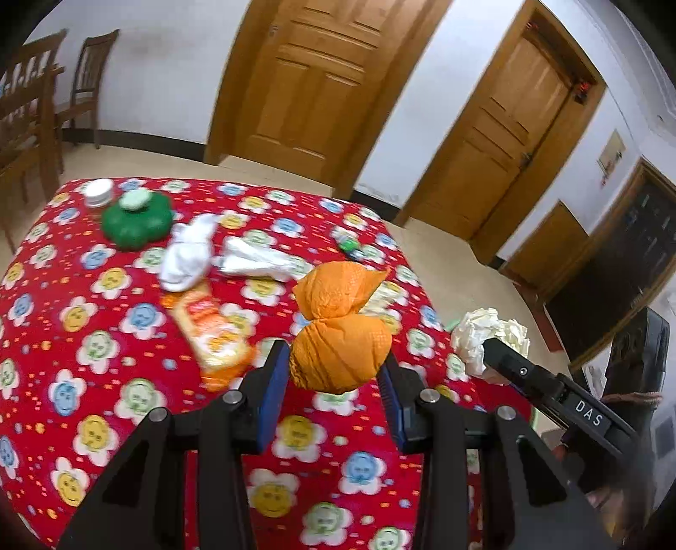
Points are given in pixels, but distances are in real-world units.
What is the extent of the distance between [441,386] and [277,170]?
1.728 metres

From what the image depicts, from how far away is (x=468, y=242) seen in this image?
2156 mm

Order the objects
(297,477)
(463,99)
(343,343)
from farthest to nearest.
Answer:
(463,99)
(297,477)
(343,343)

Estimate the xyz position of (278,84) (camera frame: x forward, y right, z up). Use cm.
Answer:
(126.9, -36.1, 117.2)

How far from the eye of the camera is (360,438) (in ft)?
0.595

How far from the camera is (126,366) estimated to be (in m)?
0.143

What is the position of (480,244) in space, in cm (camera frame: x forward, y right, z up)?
(202.2, 123.6, 27.2)

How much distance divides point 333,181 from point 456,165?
91.0 cm

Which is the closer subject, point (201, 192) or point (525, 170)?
point (201, 192)

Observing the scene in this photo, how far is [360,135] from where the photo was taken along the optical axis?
4.658ft

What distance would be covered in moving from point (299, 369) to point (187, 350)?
4.90 inches

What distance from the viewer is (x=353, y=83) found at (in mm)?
1270

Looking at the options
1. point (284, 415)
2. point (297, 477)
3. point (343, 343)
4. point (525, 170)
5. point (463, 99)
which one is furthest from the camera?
point (525, 170)

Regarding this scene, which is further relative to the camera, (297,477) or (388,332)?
(297,477)

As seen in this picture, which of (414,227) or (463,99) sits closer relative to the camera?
(463,99)

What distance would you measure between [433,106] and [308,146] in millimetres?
833

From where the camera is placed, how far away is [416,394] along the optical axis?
8.0 cm

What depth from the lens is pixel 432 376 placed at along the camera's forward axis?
0.253m

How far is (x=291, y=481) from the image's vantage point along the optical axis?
0.454 feet

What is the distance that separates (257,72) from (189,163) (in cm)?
72.1

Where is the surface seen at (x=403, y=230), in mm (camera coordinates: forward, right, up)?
(1742, 447, 305)

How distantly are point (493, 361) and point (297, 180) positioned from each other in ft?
5.599

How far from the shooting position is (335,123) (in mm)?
1457
